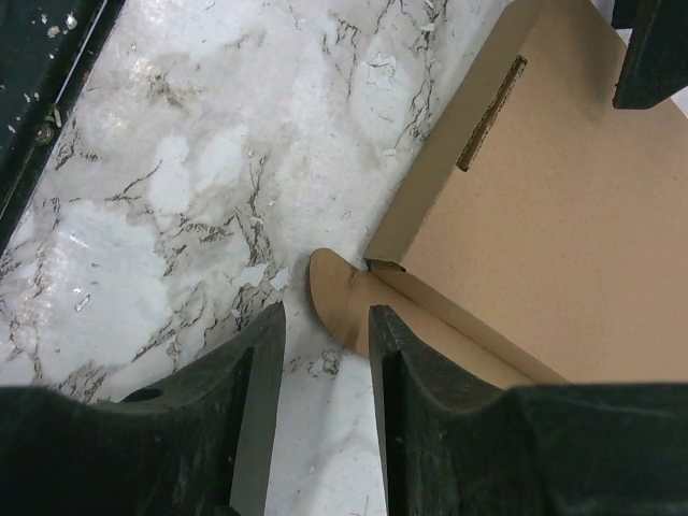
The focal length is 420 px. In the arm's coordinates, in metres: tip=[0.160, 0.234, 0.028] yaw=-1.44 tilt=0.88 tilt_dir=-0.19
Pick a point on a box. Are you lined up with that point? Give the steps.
Box: at (533, 226)
Going straight down, the gripper lands at: (315, 306)
Gap right in the picture ~ 0.074 m
Gap up in the picture ~ 0.030 m
Picture right, in the arm's axes = (cos(yaw), sin(yaw)) = (cos(-1.44), sin(-1.44)) = (0.130, -0.991)
Picture up, in the arm's axes = (-sin(yaw), cos(yaw)) = (0.991, 0.130)
Move = gap right * picture right + gap up * picture up = 0.074 * (0.130, -0.991) + 0.030 * (0.991, 0.130) = (0.039, -0.069) m
Target = tip + move = (0.160, 0.234) + (0.039, -0.069) = (0.199, 0.165) m
Length of the move = sqrt(0.039**2 + (-0.069)**2) = 0.079 m
Lined up (within 0.02 m)? 0.079 >= 0.02, so no
